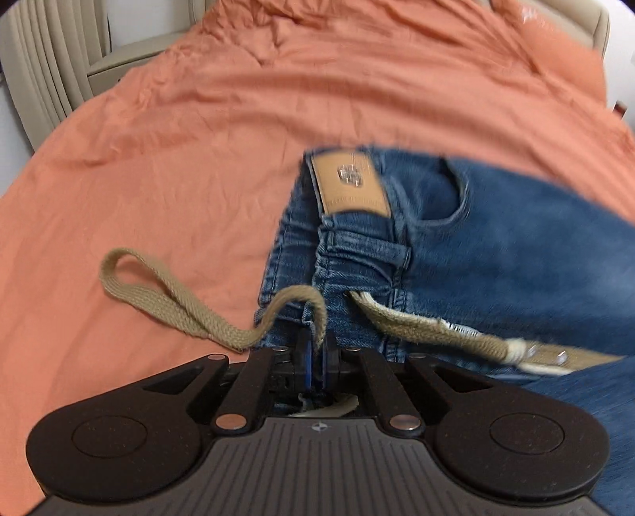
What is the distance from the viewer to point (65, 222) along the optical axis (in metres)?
0.175

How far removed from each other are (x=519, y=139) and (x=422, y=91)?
15.2 centimetres

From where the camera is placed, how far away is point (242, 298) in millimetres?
160

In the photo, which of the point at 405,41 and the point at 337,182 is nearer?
the point at 337,182

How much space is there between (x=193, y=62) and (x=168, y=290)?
0.433 m

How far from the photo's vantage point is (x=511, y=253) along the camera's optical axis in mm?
189

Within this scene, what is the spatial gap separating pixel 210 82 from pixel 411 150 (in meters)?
0.247

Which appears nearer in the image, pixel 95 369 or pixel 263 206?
pixel 95 369

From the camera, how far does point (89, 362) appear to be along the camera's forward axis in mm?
123

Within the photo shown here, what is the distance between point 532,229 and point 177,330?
28.5cm

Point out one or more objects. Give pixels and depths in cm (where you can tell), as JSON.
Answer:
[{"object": "beige drawstring", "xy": [186, 302], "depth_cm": 15.1}, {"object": "beige armchair", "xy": [51, 68]}, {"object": "waistband", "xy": [356, 253], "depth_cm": 16.4}]

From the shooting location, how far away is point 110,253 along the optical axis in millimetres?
156

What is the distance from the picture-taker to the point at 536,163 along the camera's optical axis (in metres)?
0.281

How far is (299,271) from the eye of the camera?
0.553 ft

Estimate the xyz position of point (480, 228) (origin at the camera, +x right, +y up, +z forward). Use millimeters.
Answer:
(121, 27, 194)

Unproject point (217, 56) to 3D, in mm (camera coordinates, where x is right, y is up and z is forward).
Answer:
(-167, 347, 383)

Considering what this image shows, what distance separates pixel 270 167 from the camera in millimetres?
221

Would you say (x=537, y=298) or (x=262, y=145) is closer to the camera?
(x=537, y=298)
